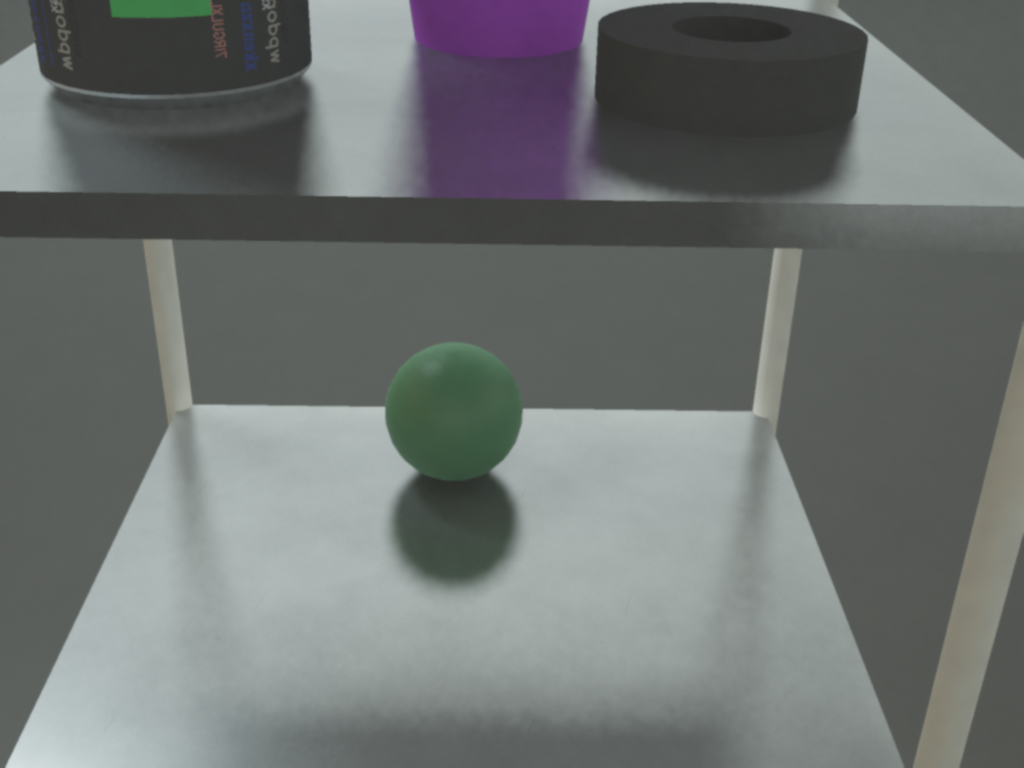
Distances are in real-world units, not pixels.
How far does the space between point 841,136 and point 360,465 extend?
27.1cm

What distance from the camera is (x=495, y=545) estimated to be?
18.07 inches

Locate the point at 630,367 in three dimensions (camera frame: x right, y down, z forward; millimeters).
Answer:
(101, -14, 1014)

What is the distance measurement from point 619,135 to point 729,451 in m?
0.25

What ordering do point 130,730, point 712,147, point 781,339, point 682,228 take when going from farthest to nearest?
point 781,339 > point 130,730 > point 712,147 > point 682,228

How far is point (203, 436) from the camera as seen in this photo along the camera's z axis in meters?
0.53

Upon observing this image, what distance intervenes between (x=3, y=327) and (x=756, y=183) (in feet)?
3.08

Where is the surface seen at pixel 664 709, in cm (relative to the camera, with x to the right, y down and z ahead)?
(4.9, 10.4, 38.3)

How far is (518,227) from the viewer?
10.20 inches

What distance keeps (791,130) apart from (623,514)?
0.21 meters

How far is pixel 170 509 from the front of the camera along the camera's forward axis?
0.48 m

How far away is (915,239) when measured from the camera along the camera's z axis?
261 millimetres

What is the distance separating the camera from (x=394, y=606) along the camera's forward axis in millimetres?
426

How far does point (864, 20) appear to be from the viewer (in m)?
2.29

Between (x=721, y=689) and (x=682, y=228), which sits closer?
(x=682, y=228)

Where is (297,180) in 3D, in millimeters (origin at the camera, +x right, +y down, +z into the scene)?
(-47, -45, 264)

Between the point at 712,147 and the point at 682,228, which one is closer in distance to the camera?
the point at 682,228

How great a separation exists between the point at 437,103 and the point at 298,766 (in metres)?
0.20

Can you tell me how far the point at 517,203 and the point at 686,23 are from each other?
0.11 m

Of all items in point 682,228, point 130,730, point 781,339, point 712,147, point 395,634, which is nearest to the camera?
point 682,228

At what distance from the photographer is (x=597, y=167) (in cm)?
27.5

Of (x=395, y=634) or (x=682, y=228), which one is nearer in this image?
(x=682, y=228)

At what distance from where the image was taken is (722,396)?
3.191ft
